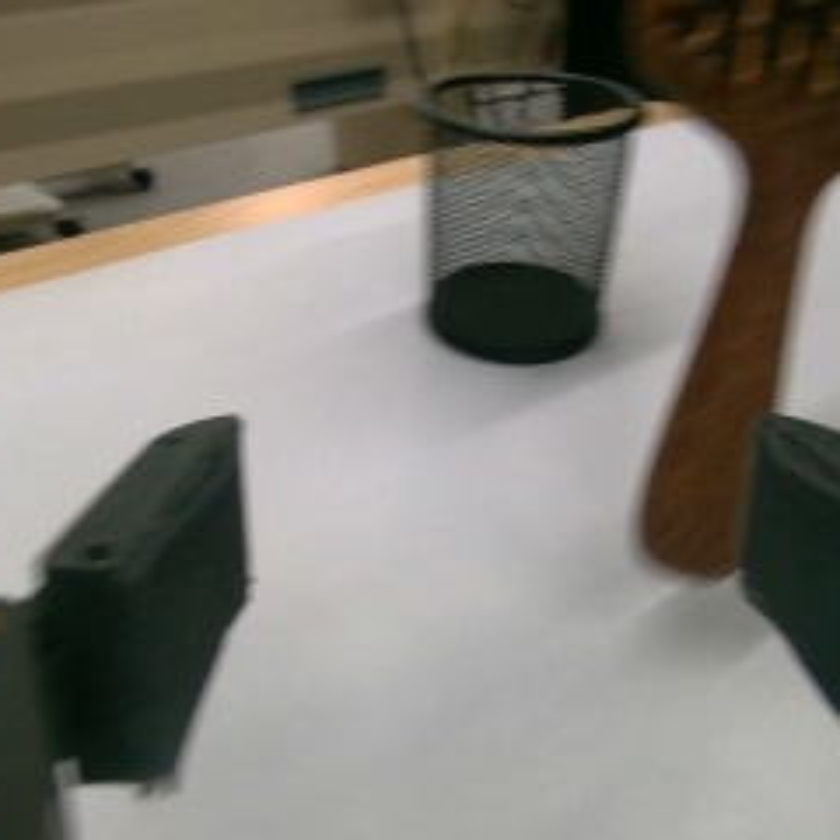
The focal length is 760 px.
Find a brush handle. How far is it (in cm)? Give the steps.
Position in the image: (698, 477)
Endpoints: (683, 568), (775, 169)
Size in pixels = sqrt((775 - 683)**2 + (568 - 169)**2) = 409 px
Physical size ~ 10.1 cm
Depth = focal length * physical size / size in pixels = 760 * 10.1 / 409 = 18.8 cm
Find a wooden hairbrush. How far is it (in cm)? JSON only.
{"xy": [827, 78], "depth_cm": 15.9}
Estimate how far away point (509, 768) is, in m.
0.186
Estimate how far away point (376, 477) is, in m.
0.271
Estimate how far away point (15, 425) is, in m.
0.298
